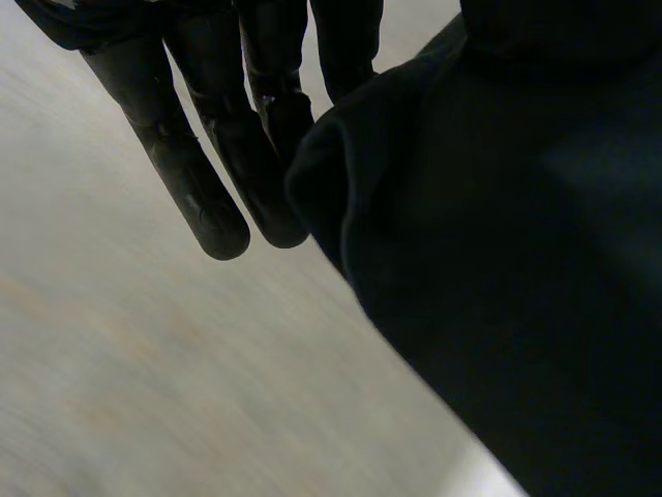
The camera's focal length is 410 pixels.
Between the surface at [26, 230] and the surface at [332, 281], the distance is 15.9 in.
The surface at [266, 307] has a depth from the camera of 21.3 in.
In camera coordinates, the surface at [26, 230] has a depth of 20.5 in.
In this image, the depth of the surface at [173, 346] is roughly 20.4 in.
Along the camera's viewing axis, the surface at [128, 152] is 21.9 in out.
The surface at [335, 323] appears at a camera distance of 21.6 in.
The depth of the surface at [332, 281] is 22.0 in.
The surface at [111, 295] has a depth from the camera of 20.4 in.
